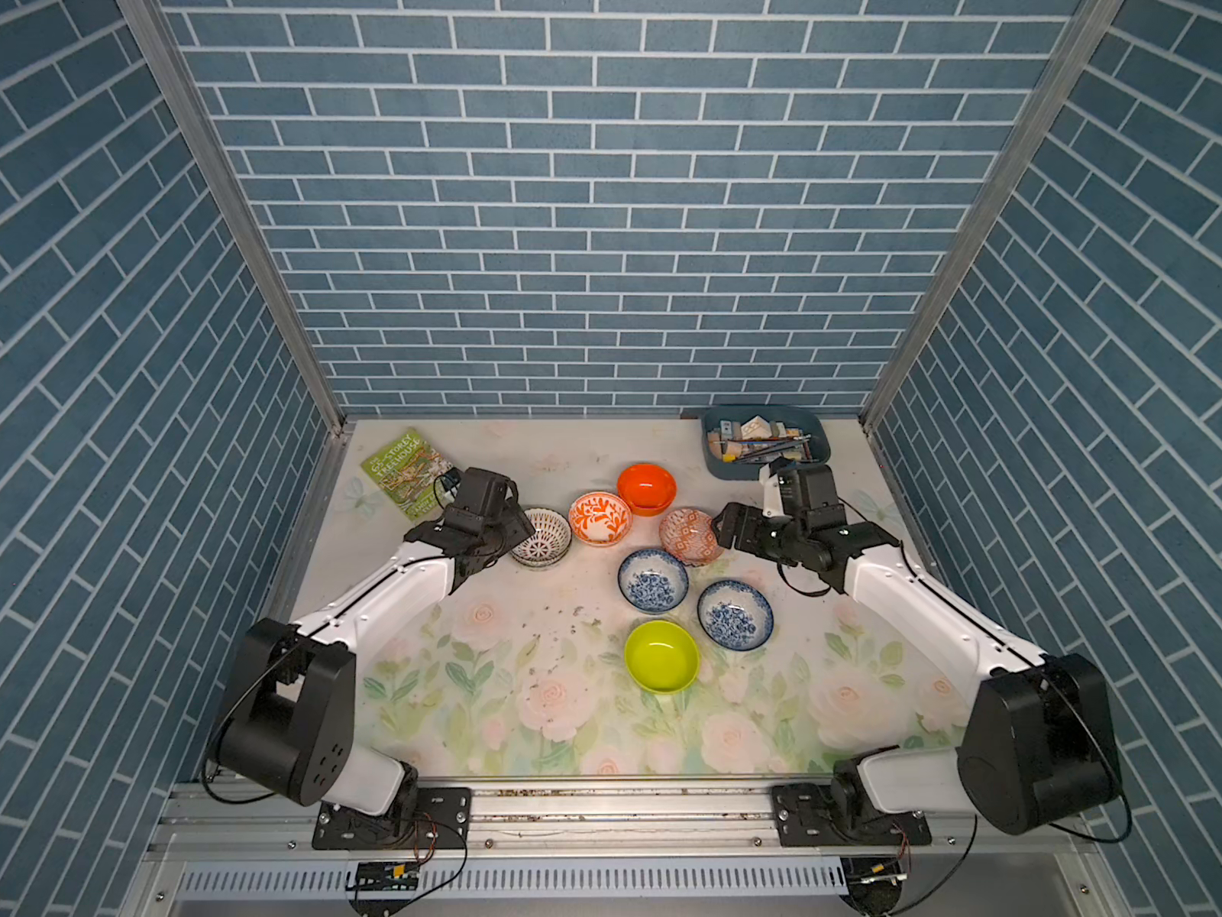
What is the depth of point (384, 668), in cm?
88.6
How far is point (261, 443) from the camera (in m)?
0.989
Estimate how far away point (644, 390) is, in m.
1.211
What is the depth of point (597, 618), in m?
0.936
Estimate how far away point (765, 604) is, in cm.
90.0
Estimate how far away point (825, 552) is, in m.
0.627
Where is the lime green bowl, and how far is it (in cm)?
(664, 657), 89.3 cm
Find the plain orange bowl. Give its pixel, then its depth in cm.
(645, 489), 108.5 cm
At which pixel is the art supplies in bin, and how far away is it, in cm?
(757, 439), 116.8 cm
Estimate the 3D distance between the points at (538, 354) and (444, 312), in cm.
19.8
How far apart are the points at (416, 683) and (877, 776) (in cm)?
63.3
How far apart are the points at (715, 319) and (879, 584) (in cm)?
65.4
